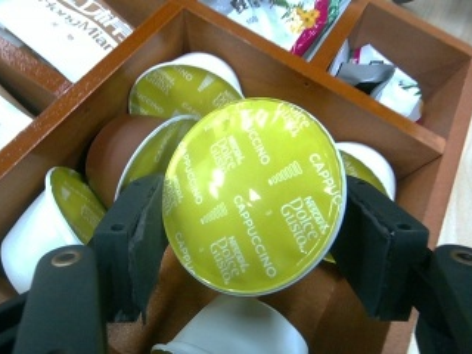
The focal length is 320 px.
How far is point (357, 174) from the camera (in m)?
0.107
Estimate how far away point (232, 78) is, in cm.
13.7
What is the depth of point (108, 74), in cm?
11.3
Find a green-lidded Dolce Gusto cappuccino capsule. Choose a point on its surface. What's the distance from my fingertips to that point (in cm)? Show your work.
Where the fingertips would meet: pixel (242, 198), depth ≈ 11.4 cm
Green-lidded Dolce Gusto cappuccino capsule: pixel (255, 188), depth ≈ 7.2 cm
Ahead = object depth - fingertip depth = 7.2 - 11.4 = -4.2 cm
Right of the fingertips ≈ -0.1 cm
Down from the fingertips ≈ -0.5 cm
Straight-line distance = √(ahead² + right² + down²) = √((-4.2)² + (-0.1)² + (-0.5)²) = 4.2 cm
